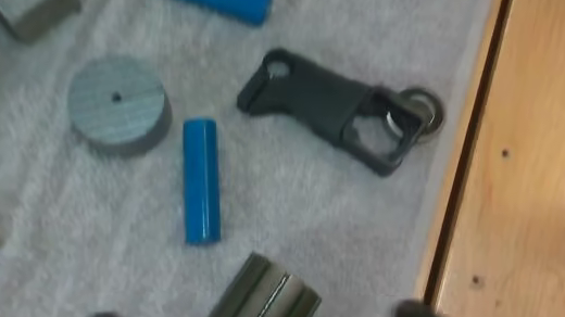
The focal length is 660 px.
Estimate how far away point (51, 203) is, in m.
0.349
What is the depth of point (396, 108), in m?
0.344
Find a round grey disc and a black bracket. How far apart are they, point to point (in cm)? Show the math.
Round grey disc: at (120, 110), depth ≈ 33.3 cm
Black bracket: at (293, 86), depth ≈ 35.2 cm
Gap in the image plane ≈ 9.1 cm
Depth gap = 35.2 − 33.3 = 1.9 cm
Distance = √(gap in the image plane² + depth gap²) = √(9.1² + 1.9²) = 9.3 cm
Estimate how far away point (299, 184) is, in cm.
34.9
